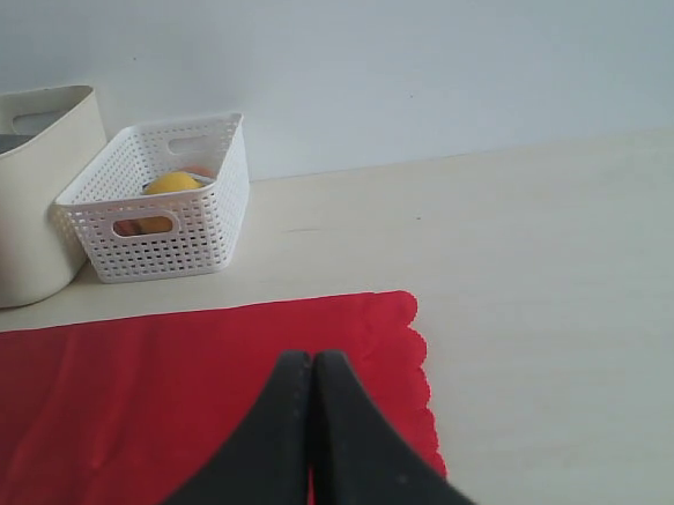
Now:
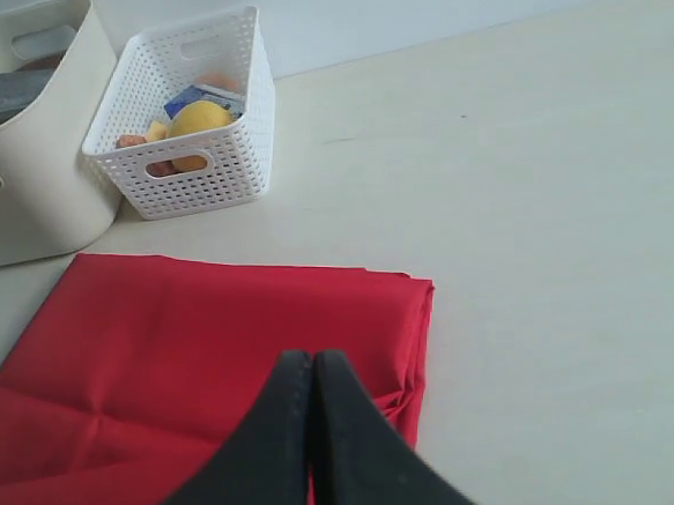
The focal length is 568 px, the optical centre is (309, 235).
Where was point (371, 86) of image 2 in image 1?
[339, 191]
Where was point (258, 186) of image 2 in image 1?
[219, 257]
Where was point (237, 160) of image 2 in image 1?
[202, 226]
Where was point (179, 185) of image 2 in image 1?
[142, 247]
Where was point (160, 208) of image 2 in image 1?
[119, 271]
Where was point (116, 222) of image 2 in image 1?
[73, 283]
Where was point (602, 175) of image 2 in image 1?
[543, 268]
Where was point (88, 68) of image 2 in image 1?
[77, 139]
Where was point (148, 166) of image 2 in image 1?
[115, 224]
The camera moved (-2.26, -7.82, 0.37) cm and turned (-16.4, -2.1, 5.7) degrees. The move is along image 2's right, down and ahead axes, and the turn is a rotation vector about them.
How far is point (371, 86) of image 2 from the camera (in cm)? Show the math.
Match in image 1: (339, 191)
Lens distortion: small
With the camera's turn undone = (339, 191) rotated by (16.4, 2.1, -5.7) degrees = (349, 15)
Parallax in y = 15 - 86 = -71 px
Pixels from centre = 15 - 235 = -220 px
Depth = (focal length · move down - pixels from centre · move ahead) / parallax = (568 · (-7.82) - (-220) · 0.37) / (-71) = (-4441.76 - (-81.4)) / (-71) = -4360.36 / (-71) = 61.4 cm
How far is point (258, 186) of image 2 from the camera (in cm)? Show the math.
Match in image 1: (219, 257)
Lens distortion: small
With the camera's turn undone = (219, 257) rotated by (16.4, 2.1, -5.7) degrees = (233, 100)
Parallax in y = 100 - 186 = -86 px
Pixels from centre = 100 - 235 = -135 px
Depth = (focal length · move down - pixels from centre · move ahead) / parallax = (568 · (-7.82) - (-135) · 0.37) / (-86) = (-4441.76 - (-49.95)) / (-86) = -4391.81 / (-86) = 51.1 cm
